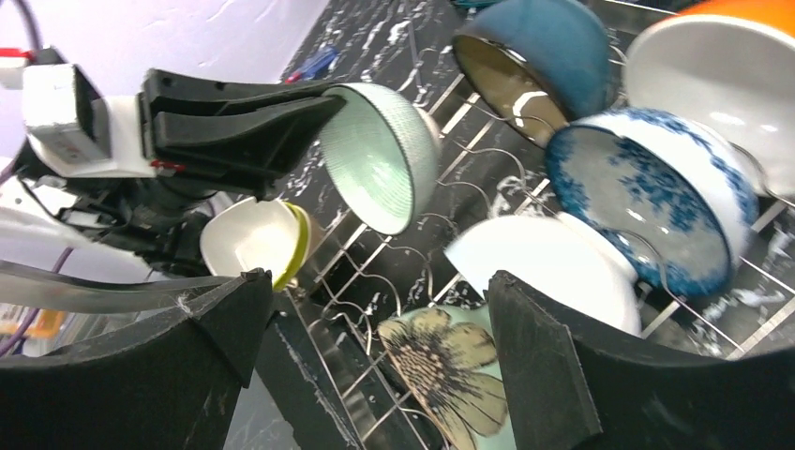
| the blue-patterned bowl seen at 647,177 lateral offset from the fingertips | right 16.7 centimetres |
| the white bowl seen at 550,250 lateral side vs the fingertips | right |
| the white bowl seen at 550,250 approach depth from fingertips | 3.8 centimetres |
